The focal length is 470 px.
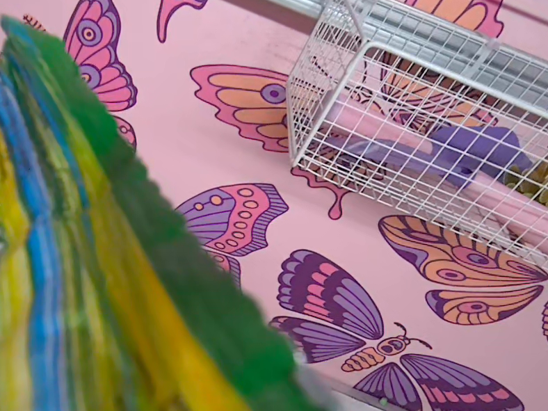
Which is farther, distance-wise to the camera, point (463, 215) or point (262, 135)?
point (262, 135)

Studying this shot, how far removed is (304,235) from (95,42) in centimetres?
31.3

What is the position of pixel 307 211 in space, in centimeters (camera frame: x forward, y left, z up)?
(57.6, -3.0, -0.7)

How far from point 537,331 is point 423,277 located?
151 mm

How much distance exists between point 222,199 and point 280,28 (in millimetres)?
182

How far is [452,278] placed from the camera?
633 mm

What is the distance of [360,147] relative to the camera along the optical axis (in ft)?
1.194

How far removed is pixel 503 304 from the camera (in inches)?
25.84

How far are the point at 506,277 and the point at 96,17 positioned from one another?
1.720 feet

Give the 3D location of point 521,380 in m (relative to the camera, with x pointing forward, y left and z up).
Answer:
(0.720, -0.294, -0.211)

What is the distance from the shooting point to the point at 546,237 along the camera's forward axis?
0.376 meters

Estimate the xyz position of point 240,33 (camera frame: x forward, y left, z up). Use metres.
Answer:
(0.471, 0.037, 0.153)

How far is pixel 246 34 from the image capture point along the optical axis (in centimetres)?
47.3

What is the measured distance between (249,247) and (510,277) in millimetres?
286

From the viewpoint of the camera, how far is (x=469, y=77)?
1.522ft

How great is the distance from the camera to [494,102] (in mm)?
489

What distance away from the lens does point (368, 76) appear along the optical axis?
1.648 feet

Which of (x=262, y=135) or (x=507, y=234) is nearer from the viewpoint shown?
(x=507, y=234)

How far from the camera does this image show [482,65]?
462 mm

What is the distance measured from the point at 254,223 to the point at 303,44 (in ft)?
0.636
